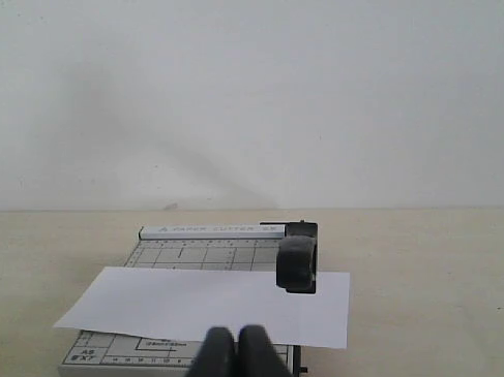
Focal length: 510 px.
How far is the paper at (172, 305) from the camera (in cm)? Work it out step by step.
Real size ≈ 24.2 cm
Endpoints: (75, 303), (348, 310)
Size in the image = sqrt((348 - 75)^2 + (310 - 303)^2) = 273 px
Distance = focal length * real size / size in the image = 510 * 24.2 / 273 = 45.2 cm
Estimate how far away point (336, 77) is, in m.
0.619
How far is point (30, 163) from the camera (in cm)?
74.0
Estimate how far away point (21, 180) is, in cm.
75.5
